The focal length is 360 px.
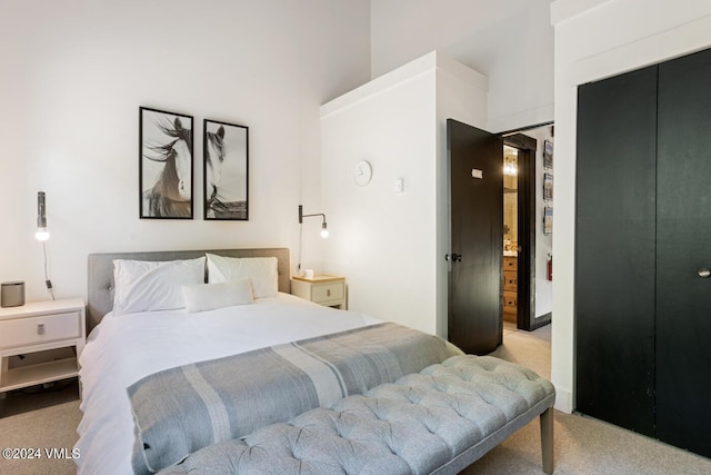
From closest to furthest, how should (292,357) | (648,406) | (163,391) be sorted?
(163,391) → (292,357) → (648,406)

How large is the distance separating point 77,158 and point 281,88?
1997 mm

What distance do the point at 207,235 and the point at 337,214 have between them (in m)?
1.38

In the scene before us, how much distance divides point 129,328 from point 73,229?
1.17m

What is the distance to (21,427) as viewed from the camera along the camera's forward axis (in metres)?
2.18

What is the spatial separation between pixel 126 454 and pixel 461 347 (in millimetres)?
2629

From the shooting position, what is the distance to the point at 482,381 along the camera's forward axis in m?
1.65

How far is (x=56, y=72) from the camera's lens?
2.71m

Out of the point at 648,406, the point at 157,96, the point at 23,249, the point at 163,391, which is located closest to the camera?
the point at 163,391

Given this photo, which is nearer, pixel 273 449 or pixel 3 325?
pixel 273 449

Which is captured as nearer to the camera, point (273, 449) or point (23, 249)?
point (273, 449)

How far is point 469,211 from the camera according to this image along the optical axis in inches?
126

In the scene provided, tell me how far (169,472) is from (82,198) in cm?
257

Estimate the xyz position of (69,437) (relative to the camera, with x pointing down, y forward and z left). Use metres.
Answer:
(1.15, 2.10, 1.65)

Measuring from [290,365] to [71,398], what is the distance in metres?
2.05

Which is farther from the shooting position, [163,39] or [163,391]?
[163,39]

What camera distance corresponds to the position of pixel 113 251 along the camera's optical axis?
2.96 m

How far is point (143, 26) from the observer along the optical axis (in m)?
3.07

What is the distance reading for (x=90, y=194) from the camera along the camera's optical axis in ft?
9.39

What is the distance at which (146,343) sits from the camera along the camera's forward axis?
1.92m

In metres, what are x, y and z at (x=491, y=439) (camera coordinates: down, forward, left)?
(0.78, 1.40, -0.52)

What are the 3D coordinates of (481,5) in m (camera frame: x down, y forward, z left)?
(-2.23, 3.49, -1.21)

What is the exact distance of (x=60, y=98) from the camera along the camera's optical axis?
8.96 ft
